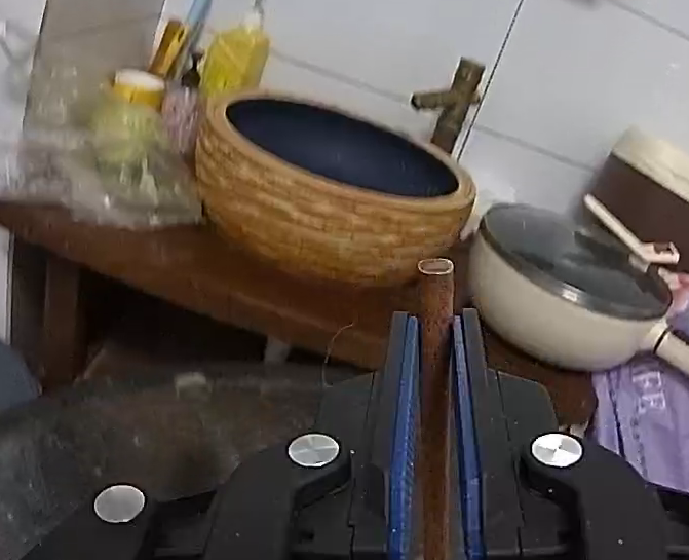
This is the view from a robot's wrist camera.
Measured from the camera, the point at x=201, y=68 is 99 cm away.
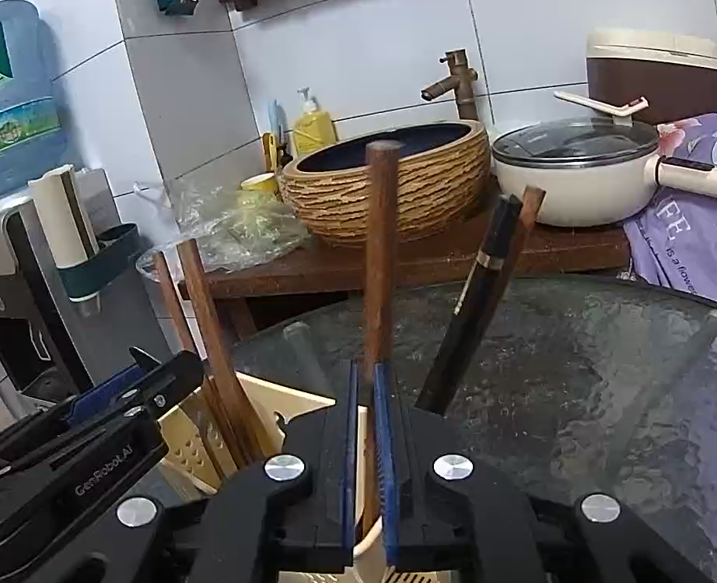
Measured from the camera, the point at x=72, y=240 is 73 cm away.
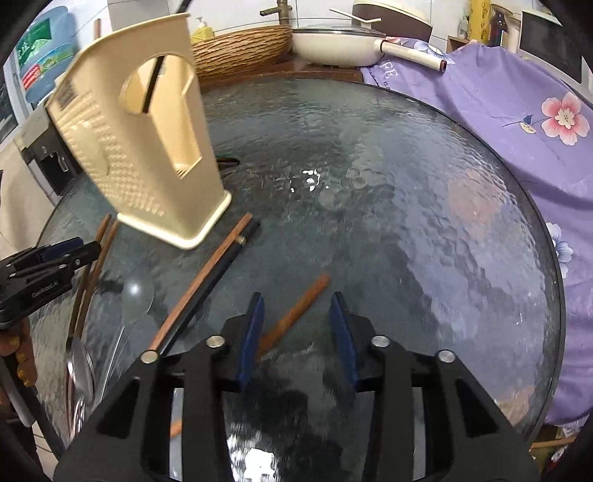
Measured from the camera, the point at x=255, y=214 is 18 cm away.
